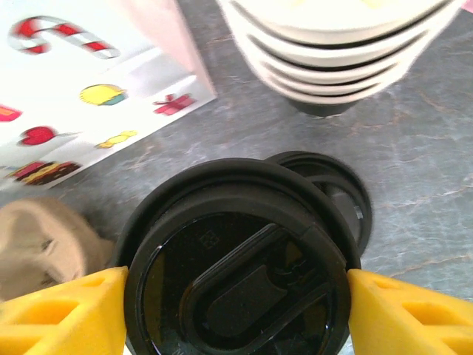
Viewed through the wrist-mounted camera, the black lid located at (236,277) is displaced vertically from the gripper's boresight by 7 millimeters up.
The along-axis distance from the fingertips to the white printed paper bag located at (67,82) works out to 93 millimeters.
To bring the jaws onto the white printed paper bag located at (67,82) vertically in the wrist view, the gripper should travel 50 millimeters up.
